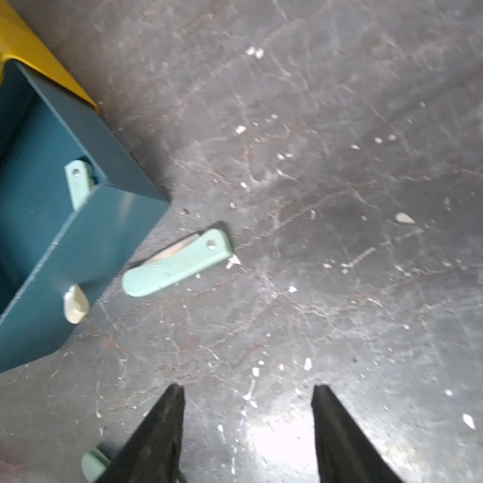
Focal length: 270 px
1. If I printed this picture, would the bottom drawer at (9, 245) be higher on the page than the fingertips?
Yes
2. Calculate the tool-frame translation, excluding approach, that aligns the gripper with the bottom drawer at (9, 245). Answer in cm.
Left: 24.9cm; down: 3.8cm
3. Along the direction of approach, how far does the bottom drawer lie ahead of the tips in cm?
Approximately 18.1cm
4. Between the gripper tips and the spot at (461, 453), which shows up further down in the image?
The spot at (461, 453)
